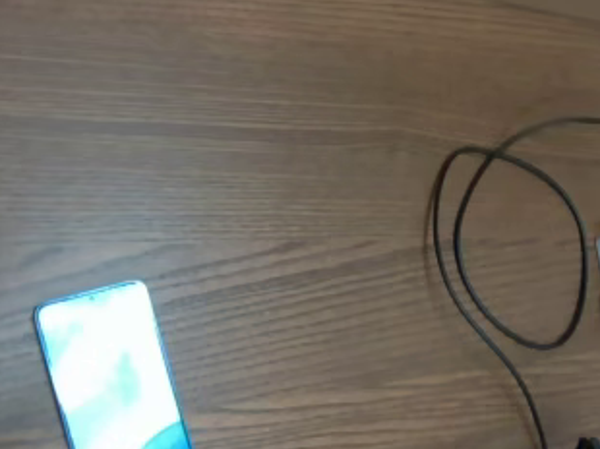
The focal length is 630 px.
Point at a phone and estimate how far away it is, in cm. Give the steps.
Location: (103, 347)
Edges: (65, 425), (175, 394)
Apparent size = √((175 − 65)² + (425 − 394)²) = 114 px
Actual size ≈ 7.3 cm
Depth = focal length × actual size ÷ apparent size = 630 × 7.3 ÷ 114 = 40.3 cm
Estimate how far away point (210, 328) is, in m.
0.461
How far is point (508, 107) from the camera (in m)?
0.643
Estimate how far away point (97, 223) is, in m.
0.439
